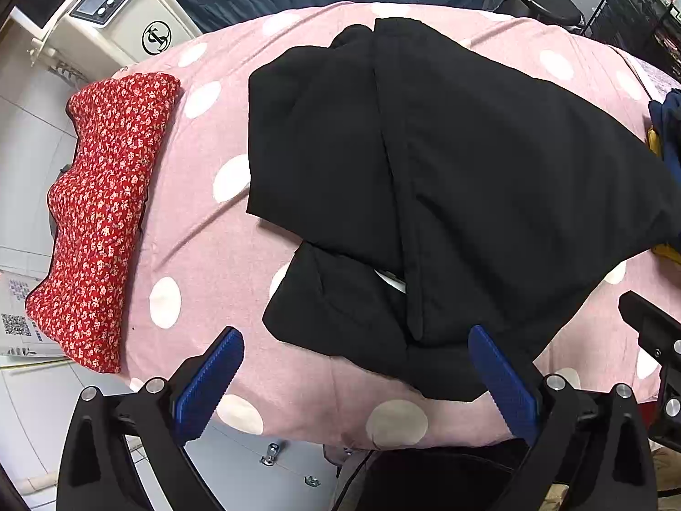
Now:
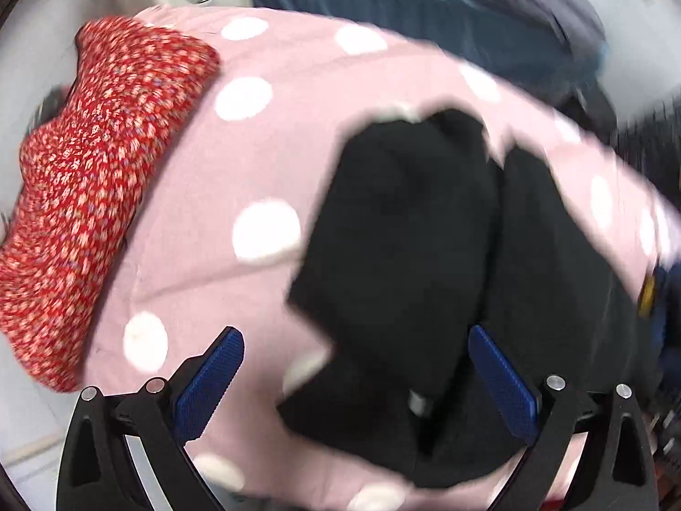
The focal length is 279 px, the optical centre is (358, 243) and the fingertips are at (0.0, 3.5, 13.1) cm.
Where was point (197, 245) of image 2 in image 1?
[190, 207]
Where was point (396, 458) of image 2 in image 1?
[389, 358]
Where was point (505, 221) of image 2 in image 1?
[376, 69]
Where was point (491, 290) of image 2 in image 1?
[384, 126]
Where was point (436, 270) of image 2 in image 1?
[335, 133]
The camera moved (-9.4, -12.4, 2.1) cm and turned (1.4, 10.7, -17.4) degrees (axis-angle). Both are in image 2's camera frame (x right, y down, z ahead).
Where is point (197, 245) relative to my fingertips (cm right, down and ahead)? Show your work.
Match in image 1: (190, 207)
Lens distortion: too large to triangulate
Depth ≈ 27.7 cm
Right of the camera ≈ -18.2 cm
Down from the camera ≈ 0.2 cm
From the fingertips = (right, down, depth) - fingertips = (-18.2, 0.2, 27.7) - (0.0, 3.5, 13.1) = (-18.2, -3.3, 14.6) cm
Between the fingers? no
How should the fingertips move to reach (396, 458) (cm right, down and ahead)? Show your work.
Match in image 1: (389, 358)
Lens distortion: too large to triangulate
Depth ≈ 22.5 cm
Right of the camera ≈ 3.9 cm
Down from the camera ≈ 22.3 cm
From the fingertips = (right, down, depth) - fingertips = (3.9, 22.3, 22.5) - (0.0, 3.5, 13.1) = (3.9, 18.8, 9.4) cm
Between the fingers? no
